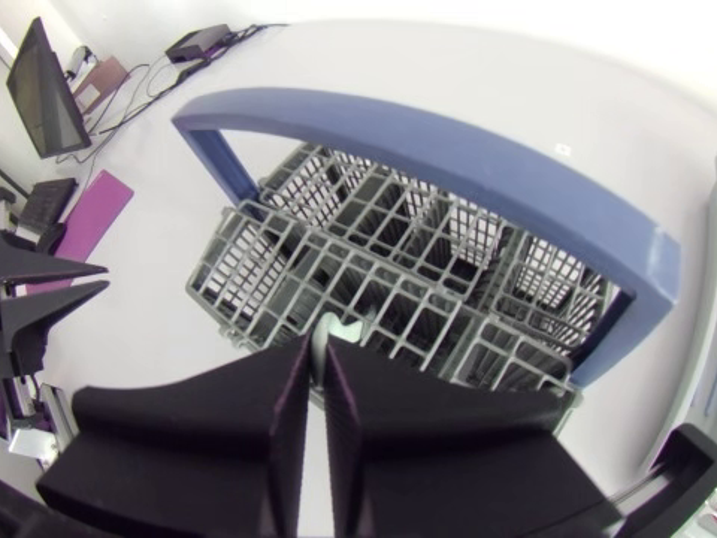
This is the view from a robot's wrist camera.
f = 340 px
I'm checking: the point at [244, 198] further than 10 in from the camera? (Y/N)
N
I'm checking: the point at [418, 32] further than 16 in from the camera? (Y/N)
Y
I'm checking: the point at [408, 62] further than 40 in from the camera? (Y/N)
N
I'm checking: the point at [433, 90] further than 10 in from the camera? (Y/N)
Y
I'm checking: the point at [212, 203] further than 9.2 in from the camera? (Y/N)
Y
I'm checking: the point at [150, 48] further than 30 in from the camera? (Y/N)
Y
